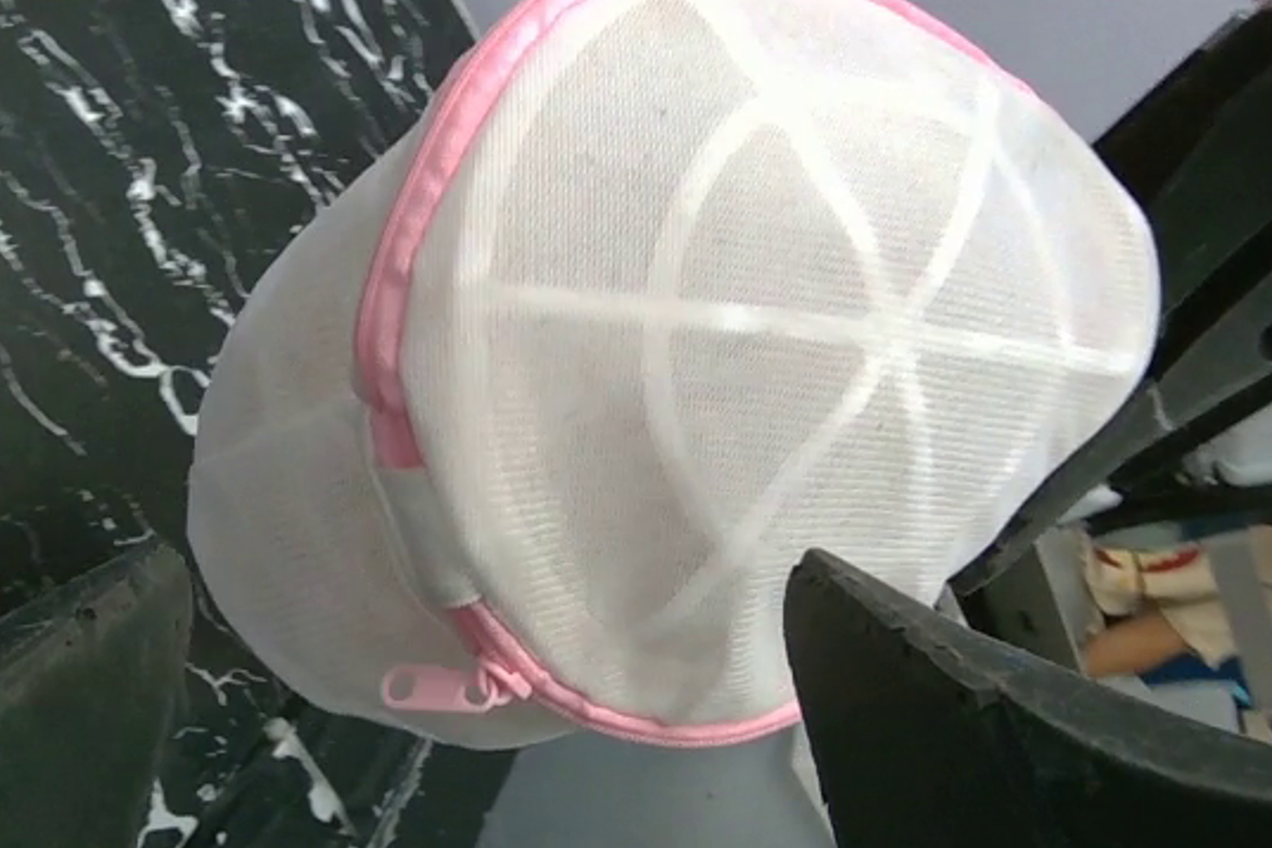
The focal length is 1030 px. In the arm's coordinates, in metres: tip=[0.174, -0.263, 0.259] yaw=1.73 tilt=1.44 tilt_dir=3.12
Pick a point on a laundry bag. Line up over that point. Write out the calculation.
Laundry bag: at (708, 319)
Spot straight below the gripper: (476, 554)
Error right in the image ~ 0.012 m
Error up in the image ~ 0.033 m
Image right, in the arm's axes = (cos(yaw), sin(yaw)) = (cos(1.73), sin(1.73)) = (-0.159, 0.987)
Image up, in the arm's axes = (-sin(yaw), cos(yaw)) = (-0.987, -0.159)
Move = error right * image right + error up * image up = 0.012 * (-0.159, 0.987) + 0.033 * (-0.987, -0.159) = (-0.034, 0.007) m
Goal = tip + move = (0.174, -0.263) + (-0.034, 0.007) = (0.140, -0.256) m
Distance to move = sqrt((-0.034)**2 + 0.007**2) = 0.035 m
Lined up before the move (within 0.02 m)? 0.035 >= 0.02, so no
